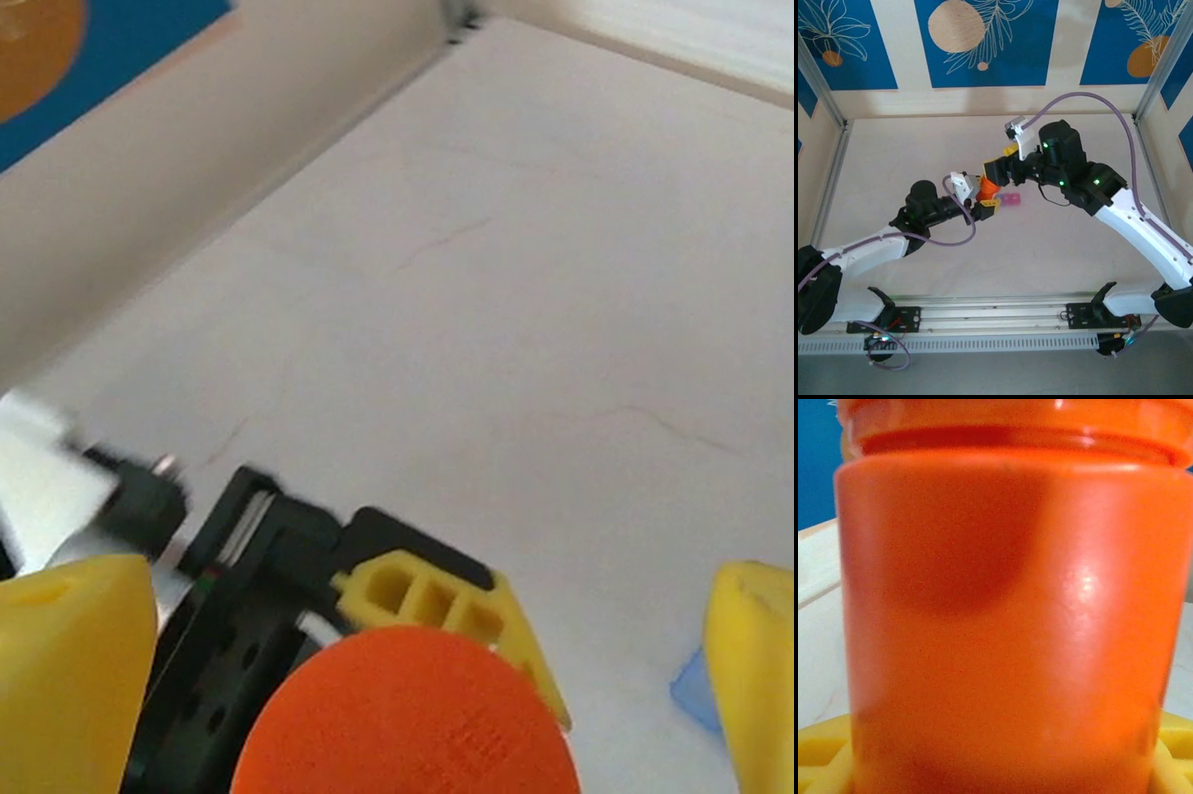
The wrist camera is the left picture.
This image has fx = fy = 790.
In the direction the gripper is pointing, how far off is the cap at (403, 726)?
Approximately 0.2in
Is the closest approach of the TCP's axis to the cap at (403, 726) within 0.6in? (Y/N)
N
